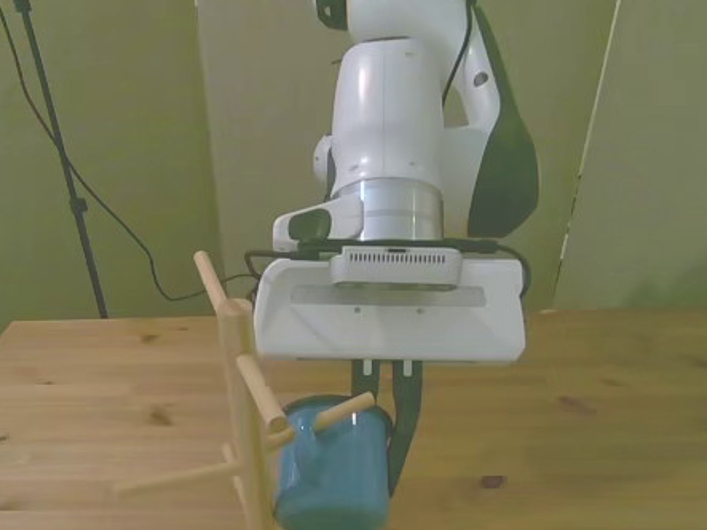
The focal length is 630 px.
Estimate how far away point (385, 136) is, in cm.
45.7
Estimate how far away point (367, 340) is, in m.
0.458
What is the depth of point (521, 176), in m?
0.520
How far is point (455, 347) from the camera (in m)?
0.456
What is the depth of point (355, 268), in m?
0.465
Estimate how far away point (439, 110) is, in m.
0.476
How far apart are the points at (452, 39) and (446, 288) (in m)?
0.294
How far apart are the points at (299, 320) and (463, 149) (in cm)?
21.3
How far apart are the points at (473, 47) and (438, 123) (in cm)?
17.9
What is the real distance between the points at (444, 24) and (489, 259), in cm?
28.5
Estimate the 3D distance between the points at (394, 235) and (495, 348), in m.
0.110
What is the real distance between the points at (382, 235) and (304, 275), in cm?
6.5
